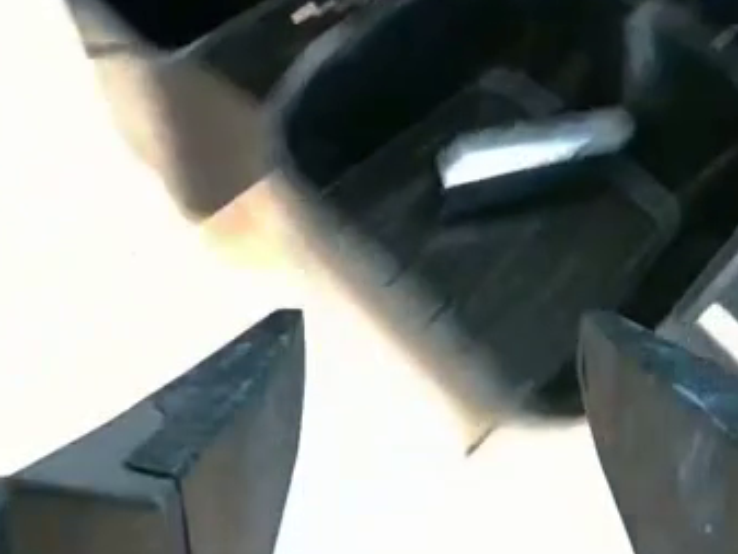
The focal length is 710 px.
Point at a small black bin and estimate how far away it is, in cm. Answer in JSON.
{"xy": [533, 33], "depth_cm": 21.5}
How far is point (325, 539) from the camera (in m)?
0.350
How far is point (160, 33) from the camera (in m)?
0.350
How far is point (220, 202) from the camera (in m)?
0.369
